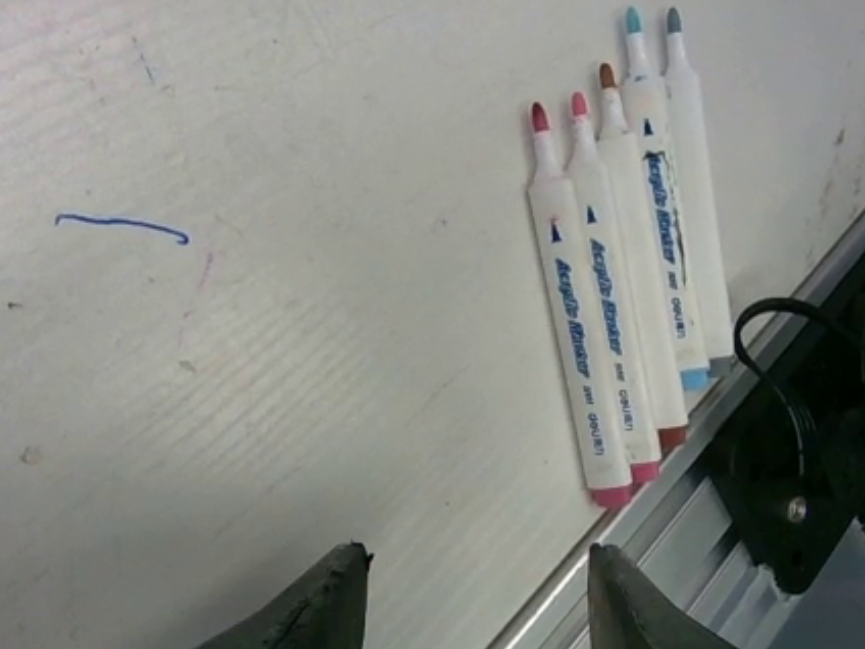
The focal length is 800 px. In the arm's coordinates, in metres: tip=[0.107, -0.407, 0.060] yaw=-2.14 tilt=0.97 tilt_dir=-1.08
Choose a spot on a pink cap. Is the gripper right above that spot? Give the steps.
Pink cap: at (608, 496)
Spot straight below the gripper: (365, 520)
Error right in the image ~ 0.074 m
Error up in the image ~ 0.001 m
Image right, in the arm's axes = (cos(yaw), sin(yaw)) = (cos(-2.14), sin(-2.14)) = (-0.539, -0.842)
Image up, in the arm's axes = (-sin(yaw), cos(yaw)) = (0.842, -0.539)
Move = error right * image right + error up * image up = 0.074 * (-0.539, -0.842) + 0.001 * (0.842, -0.539) = (-0.039, -0.063) m
Target = tip + move = (0.107, -0.407) + (-0.039, -0.063) = (0.068, -0.470) m
Length of the move = sqrt((-0.039)**2 + (-0.063)**2) = 0.074 m
Lined up (within 0.02 m)? 0.074 >= 0.02, so no
